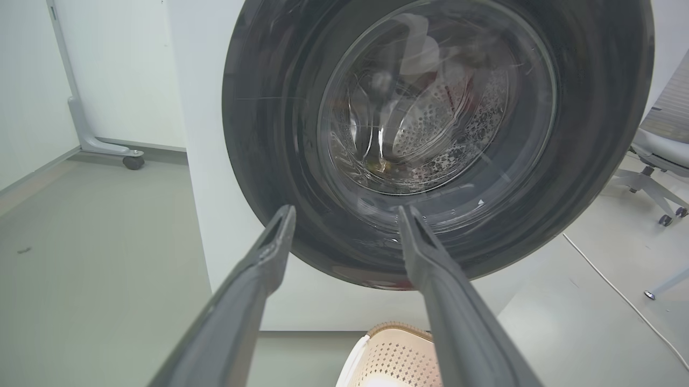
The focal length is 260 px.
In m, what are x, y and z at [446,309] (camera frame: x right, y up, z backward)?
(0.025, -0.027, -0.066)

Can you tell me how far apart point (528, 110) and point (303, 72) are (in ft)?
0.950

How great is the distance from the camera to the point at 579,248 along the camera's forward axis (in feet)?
3.592

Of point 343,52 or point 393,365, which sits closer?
point 343,52

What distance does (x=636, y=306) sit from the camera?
868 mm

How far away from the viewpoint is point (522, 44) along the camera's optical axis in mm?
286

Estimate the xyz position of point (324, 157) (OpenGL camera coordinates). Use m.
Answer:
(-0.029, 0.065, -0.362)

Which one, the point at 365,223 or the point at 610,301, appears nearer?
the point at 365,223

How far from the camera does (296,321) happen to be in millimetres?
553

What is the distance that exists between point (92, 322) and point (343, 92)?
616mm

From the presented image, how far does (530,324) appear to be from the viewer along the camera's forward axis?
72.1 centimetres

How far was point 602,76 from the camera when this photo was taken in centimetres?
28.1

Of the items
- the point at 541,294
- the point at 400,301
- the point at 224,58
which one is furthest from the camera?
the point at 541,294

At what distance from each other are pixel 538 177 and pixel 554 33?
18.1cm

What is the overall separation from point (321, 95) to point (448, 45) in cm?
15.9

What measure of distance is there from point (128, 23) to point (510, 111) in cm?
93.5

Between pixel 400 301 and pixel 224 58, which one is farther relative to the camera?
pixel 400 301

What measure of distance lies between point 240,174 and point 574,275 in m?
1.189

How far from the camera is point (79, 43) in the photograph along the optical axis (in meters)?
0.681

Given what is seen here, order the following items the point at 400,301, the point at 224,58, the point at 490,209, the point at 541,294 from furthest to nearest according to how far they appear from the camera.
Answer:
the point at 541,294
the point at 400,301
the point at 490,209
the point at 224,58

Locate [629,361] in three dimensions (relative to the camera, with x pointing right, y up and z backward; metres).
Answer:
(0.802, -0.446, -0.687)

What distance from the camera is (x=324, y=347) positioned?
0.556m

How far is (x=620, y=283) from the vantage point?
0.956 metres
